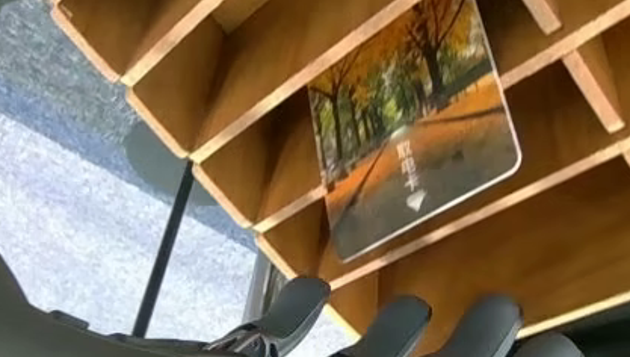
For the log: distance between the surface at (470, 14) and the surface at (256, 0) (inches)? 2.5 inches
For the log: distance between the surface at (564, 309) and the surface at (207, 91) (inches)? 3.9 inches
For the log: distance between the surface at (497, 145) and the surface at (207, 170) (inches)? 2.8 inches
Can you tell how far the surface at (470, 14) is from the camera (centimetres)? 13.0 centimetres
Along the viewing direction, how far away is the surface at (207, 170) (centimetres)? 15.8 centimetres
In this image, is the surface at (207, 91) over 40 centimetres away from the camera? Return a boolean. false
